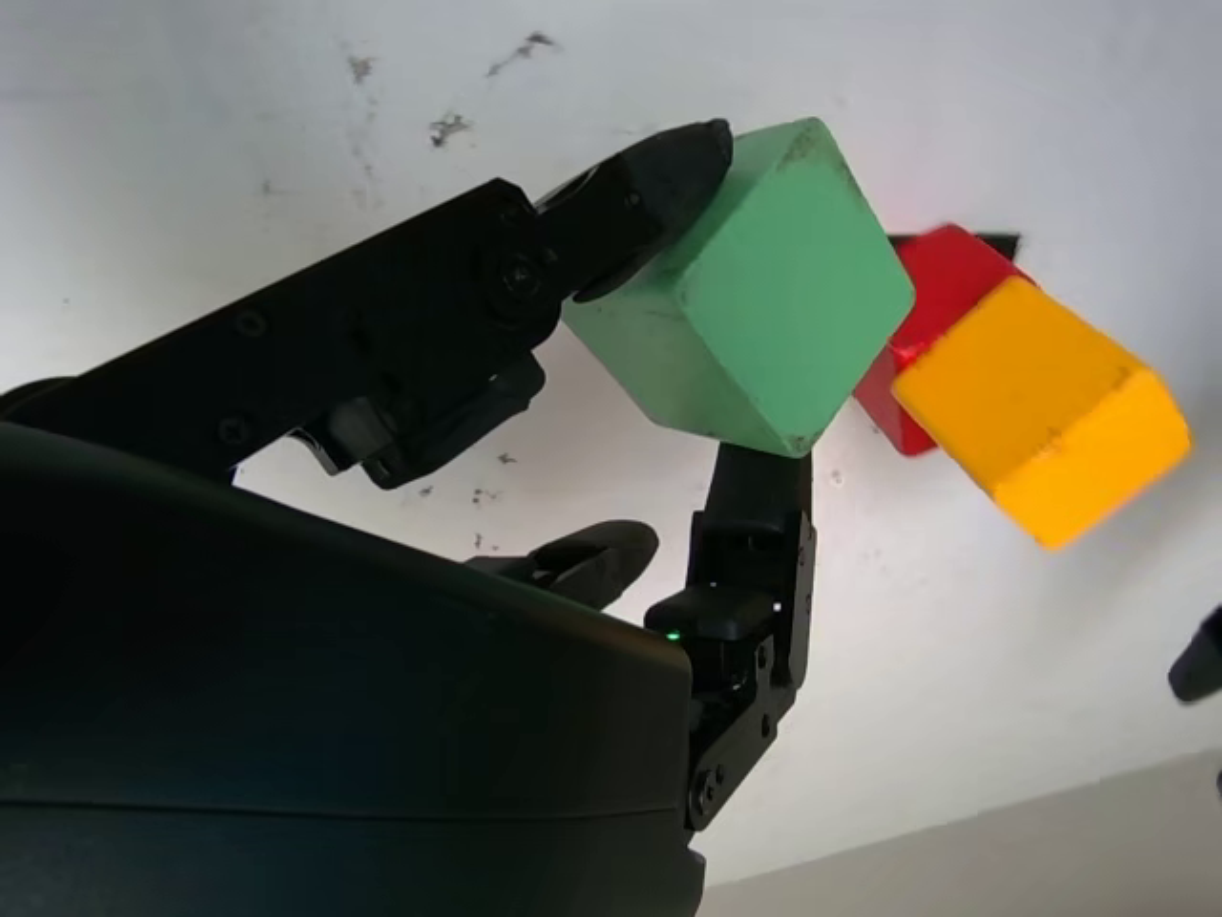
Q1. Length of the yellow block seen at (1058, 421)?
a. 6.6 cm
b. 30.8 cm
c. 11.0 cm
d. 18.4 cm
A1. a. 6.6 cm

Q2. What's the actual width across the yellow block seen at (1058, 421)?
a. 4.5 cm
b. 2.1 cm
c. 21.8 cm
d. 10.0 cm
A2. a. 4.5 cm

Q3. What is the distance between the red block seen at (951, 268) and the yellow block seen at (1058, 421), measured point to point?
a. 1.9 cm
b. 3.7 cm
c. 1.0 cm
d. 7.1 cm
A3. d. 7.1 cm

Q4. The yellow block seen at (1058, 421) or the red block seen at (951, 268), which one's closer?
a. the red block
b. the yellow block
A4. b. the yellow block

